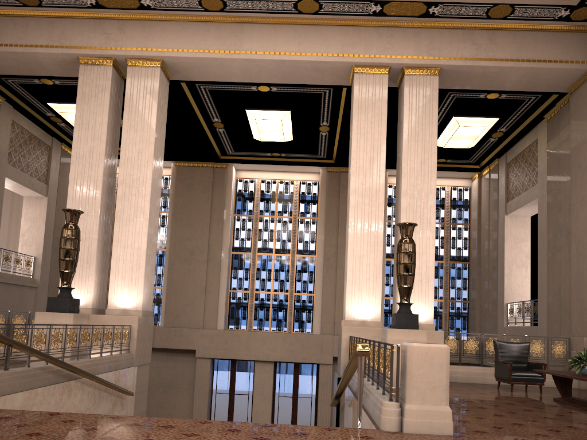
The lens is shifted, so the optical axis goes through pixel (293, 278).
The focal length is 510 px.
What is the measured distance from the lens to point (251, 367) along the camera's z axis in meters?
16.8

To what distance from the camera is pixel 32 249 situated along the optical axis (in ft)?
49.8

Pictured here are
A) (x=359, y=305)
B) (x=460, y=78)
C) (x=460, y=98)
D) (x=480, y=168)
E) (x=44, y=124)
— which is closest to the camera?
(x=359, y=305)

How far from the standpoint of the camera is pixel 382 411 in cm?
467

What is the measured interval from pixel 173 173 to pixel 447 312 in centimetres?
1053

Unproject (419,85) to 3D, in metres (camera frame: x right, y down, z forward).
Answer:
(2.59, -3.96, 10.40)

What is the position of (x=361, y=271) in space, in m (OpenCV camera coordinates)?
(1.35, -0.13, 10.05)

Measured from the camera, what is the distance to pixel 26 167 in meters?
14.2

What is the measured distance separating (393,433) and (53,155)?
14.7 meters

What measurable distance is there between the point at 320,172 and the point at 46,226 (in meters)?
9.03

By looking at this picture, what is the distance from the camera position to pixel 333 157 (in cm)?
1660

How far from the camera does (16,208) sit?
1804cm

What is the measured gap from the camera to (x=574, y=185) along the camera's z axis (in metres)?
10.6

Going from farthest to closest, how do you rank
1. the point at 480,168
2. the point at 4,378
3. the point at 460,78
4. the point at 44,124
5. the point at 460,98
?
the point at 480,168, the point at 44,124, the point at 460,98, the point at 460,78, the point at 4,378

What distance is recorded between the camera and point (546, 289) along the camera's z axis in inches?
474

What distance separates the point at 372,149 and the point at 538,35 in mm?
4063

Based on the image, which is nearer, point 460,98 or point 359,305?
point 359,305

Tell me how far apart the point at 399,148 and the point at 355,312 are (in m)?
3.62

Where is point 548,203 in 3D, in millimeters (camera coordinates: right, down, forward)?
(6110, -1778, 12083)

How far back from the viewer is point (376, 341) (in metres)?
5.82

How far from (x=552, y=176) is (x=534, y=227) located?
19.5 feet

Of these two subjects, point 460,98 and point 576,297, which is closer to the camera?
point 576,297

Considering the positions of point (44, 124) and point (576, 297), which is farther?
point (44, 124)
